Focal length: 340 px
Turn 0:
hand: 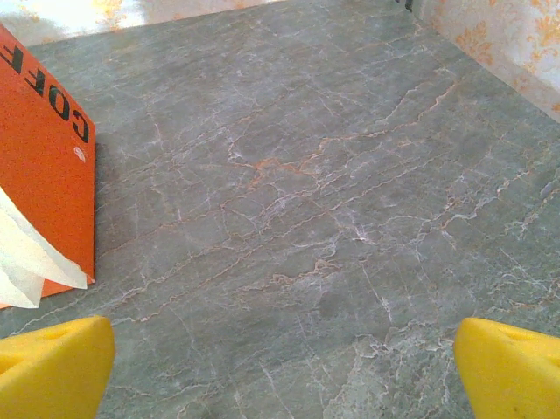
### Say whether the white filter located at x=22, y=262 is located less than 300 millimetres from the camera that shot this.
Yes.

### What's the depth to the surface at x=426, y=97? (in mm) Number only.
264

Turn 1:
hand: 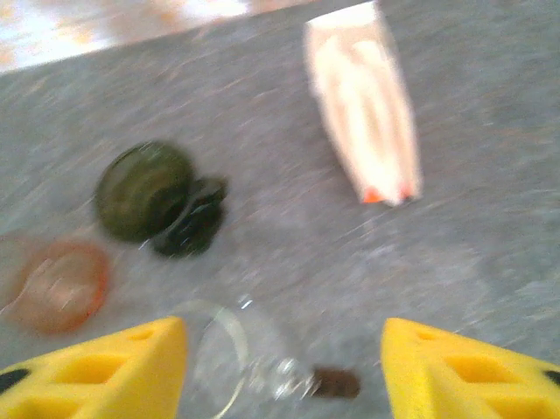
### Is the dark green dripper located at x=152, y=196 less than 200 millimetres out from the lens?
No.

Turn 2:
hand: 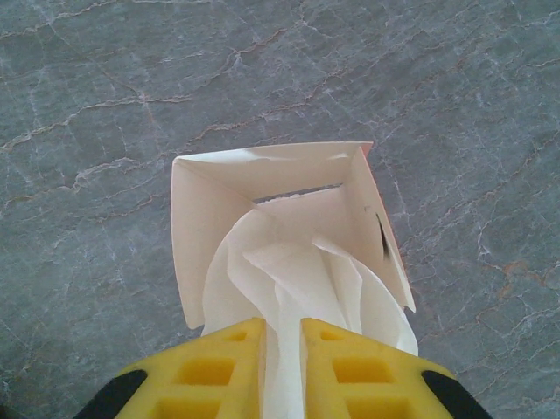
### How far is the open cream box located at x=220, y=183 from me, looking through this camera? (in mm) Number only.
107

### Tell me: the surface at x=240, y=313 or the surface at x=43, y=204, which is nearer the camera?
surface at x=240, y=313

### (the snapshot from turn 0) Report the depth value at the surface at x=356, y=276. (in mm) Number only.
172

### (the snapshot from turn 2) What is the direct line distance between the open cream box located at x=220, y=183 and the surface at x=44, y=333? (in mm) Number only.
171

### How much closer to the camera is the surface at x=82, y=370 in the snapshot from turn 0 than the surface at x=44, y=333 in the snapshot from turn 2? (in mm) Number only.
117

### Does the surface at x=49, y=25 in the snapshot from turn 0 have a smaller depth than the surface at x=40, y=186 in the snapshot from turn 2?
No.

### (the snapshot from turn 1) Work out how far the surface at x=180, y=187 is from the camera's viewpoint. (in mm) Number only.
328

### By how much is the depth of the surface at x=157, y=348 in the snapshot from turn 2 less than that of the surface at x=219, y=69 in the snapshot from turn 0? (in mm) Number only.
105

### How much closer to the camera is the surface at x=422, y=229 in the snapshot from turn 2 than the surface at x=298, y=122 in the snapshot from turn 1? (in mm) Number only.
181

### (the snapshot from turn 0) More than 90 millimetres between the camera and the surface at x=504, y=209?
Yes.

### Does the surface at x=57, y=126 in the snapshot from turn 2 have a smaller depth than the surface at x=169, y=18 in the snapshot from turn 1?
Yes.

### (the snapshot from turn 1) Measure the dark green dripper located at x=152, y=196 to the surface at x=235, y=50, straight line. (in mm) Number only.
247

